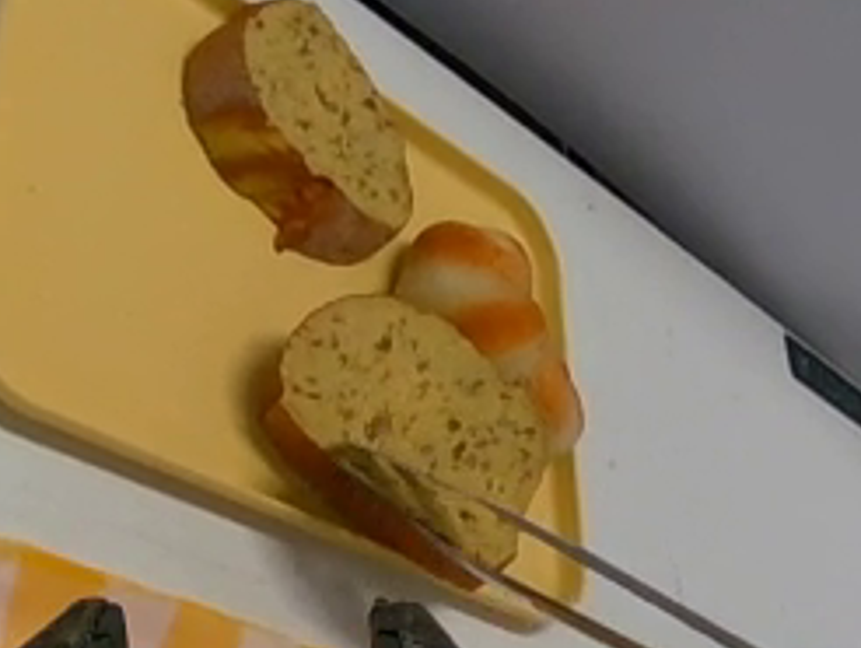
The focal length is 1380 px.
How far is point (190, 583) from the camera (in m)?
0.45
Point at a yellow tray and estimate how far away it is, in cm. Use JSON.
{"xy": [124, 302], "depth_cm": 46.5}
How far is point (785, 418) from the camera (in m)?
0.82
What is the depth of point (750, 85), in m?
0.71
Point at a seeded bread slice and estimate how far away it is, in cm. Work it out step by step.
Location: (288, 113)
Endpoints: (225, 22), (376, 249)
Apparent size = √((376 − 225)² + (249 − 22)²) = 273 px
True size ≈ 10.5 cm
Distance = focal length × true size / apparent size = 1380 × 10.5 / 273 = 53.1 cm
